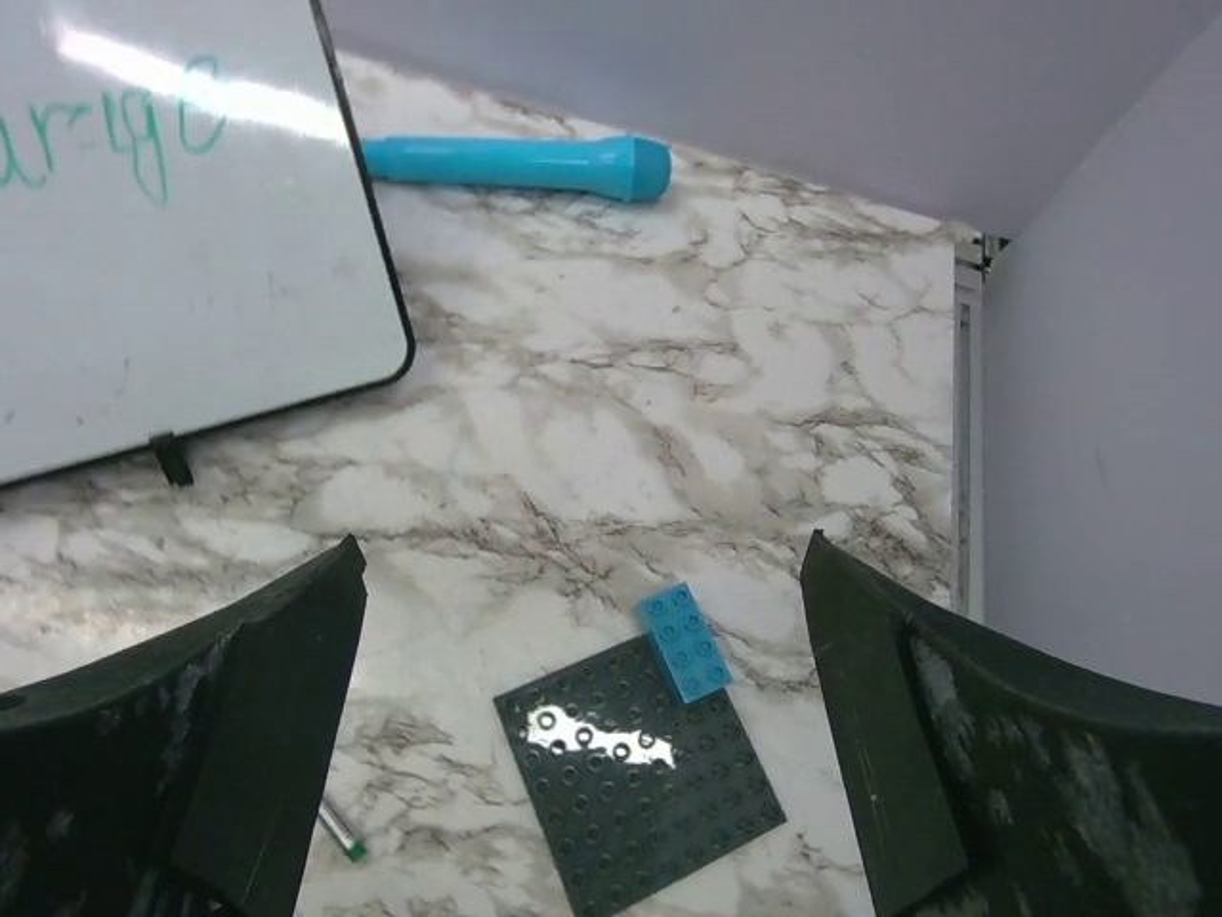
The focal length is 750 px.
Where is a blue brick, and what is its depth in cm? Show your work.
Pixel: (684, 644)
Opposite edges: (659, 592), (708, 691)
Size in the image = √((708 − 659)² + (691 − 592)²) = 110 px
True size ≈ 6.2 cm
Depth = focal length × true size / size in the image = 750 × 6.2 / 110 = 42.3 cm
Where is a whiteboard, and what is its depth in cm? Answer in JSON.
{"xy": [197, 272], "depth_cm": 41.9}
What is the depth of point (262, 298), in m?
0.436
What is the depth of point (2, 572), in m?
0.419
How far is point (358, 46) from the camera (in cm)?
62.0
